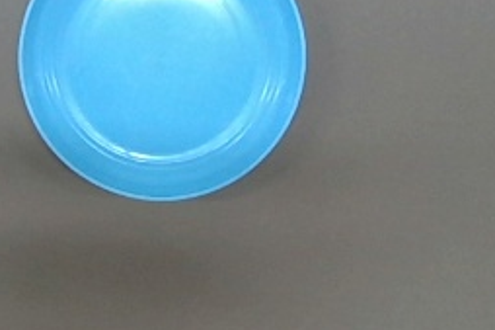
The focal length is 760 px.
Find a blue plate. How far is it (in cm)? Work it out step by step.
Location: (162, 53)
Edge pixels: (20, 57), (304, 57)
Span in pixels = 304 - 20 = 284 px
Actual span ~ 19.7 cm
Depth = focal length * actual span / span in pixels = 760 * 19.7 / 284 = 52.7 cm
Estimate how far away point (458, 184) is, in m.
0.564
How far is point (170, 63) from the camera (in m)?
0.540
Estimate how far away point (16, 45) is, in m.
0.542
